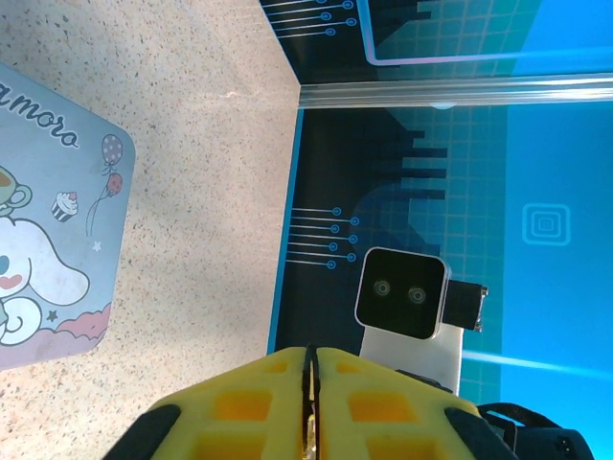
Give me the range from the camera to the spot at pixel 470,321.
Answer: Looking through the camera, the spot at pixel 470,321 is about 17.7 centimeters away.
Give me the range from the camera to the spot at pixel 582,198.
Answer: Looking through the camera, the spot at pixel 582,198 is about 65.8 centimeters away.
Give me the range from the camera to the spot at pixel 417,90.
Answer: Looking through the camera, the spot at pixel 417,90 is about 76.0 centimeters away.
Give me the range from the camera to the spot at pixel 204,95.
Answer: Looking through the camera, the spot at pixel 204,95 is about 43.4 centimeters away.
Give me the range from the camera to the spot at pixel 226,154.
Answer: Looking through the camera, the spot at pixel 226,154 is about 49.2 centimeters away.
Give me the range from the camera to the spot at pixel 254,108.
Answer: Looking through the camera, the spot at pixel 254,108 is about 56.6 centimeters away.
